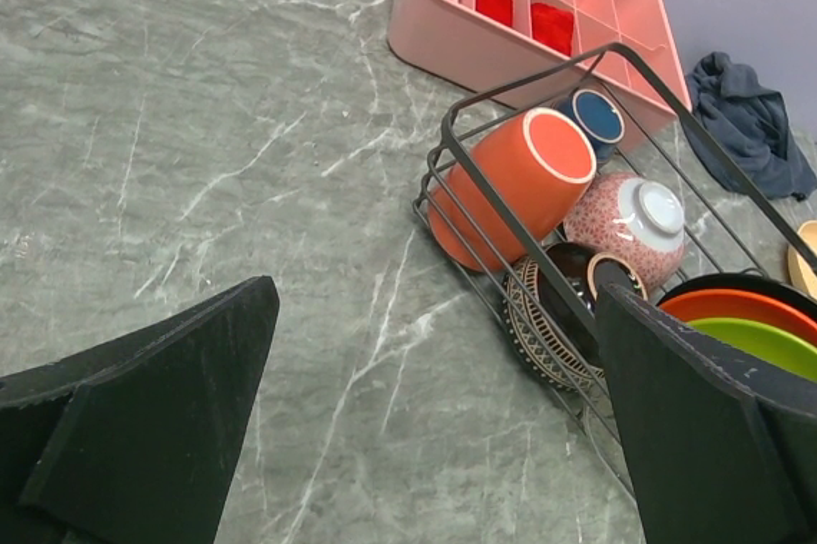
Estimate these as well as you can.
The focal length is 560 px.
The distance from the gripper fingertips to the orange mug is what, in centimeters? I'd put it at 19.9 cm.
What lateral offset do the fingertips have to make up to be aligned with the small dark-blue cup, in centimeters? 10.6 cm right, approximately.
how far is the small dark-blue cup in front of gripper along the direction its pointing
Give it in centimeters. Estimated 26.4 cm.
